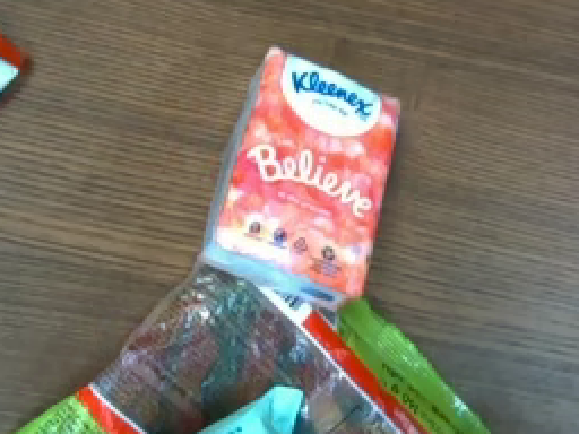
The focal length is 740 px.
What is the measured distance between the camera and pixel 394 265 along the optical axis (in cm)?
29.3

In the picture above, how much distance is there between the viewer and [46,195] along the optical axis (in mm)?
256

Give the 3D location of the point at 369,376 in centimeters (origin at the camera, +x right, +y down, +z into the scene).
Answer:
(2.8, 5.7, 26.6)

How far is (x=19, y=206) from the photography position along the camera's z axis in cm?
25.3

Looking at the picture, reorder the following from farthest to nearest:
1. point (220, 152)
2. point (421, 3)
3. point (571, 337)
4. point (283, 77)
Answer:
point (571, 337) > point (421, 3) > point (220, 152) > point (283, 77)

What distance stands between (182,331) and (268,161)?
0.213 ft

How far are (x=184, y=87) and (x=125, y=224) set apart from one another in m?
0.054

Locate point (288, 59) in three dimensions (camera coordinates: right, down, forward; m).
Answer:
(-0.001, -0.052, 0.251)

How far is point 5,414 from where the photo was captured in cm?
25.2

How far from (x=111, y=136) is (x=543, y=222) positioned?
0.173m

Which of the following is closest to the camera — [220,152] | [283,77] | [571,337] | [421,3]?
[283,77]

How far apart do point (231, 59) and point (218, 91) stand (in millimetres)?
12

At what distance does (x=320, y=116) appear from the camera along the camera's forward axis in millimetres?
248

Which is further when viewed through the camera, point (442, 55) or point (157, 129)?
point (442, 55)

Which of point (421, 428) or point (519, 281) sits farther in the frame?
point (519, 281)

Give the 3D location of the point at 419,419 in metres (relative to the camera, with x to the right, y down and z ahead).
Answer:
(0.047, 0.075, 0.275)

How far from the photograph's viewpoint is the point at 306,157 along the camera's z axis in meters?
0.242

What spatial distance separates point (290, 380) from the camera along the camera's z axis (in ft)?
0.841

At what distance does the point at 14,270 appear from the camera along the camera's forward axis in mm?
253

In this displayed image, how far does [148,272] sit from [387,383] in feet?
0.317

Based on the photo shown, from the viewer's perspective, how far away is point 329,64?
28.4cm

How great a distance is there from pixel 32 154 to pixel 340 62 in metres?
0.118

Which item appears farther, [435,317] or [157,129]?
[435,317]
